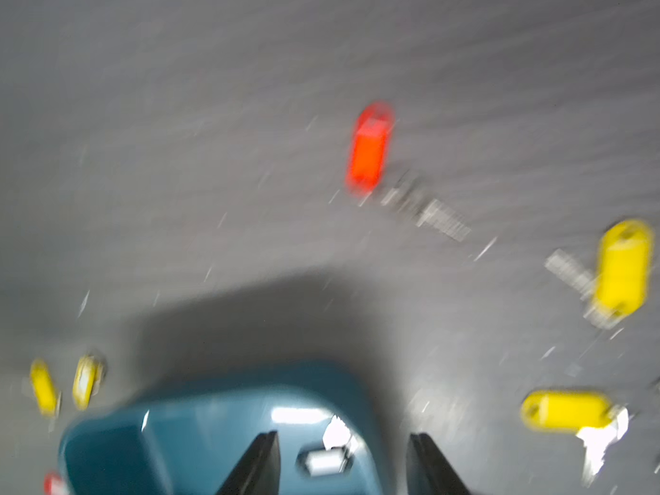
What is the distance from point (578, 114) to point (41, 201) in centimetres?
42.8

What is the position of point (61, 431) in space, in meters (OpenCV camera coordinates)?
(-0.291, 0.188, 0.363)

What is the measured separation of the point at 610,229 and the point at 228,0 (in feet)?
0.91

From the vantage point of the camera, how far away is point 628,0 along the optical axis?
0.16 meters

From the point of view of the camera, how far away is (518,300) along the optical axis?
19.3 cm

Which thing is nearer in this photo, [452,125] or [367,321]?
[452,125]

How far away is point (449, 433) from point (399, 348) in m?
0.07

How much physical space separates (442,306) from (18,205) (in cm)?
39.4

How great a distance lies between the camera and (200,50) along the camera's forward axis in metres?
0.24

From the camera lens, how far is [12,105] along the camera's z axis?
311 millimetres

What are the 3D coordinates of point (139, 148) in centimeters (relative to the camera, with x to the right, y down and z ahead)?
(-15.1, -7.3, 27.3)

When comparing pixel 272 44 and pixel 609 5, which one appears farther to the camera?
pixel 272 44

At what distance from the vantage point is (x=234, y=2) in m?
0.23

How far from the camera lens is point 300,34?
21.7cm

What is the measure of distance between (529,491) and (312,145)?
10.57 inches

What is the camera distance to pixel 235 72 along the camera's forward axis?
236 mm

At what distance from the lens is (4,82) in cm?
31.0

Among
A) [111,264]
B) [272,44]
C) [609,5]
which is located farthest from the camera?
[111,264]

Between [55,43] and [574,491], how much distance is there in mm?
499

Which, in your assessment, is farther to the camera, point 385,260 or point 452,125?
point 385,260

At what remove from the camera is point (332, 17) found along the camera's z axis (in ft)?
0.69

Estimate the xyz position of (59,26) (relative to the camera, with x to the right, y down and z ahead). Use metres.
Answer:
(-0.215, -0.164, 0.281)

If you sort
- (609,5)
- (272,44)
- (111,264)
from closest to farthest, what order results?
(609,5) → (272,44) → (111,264)
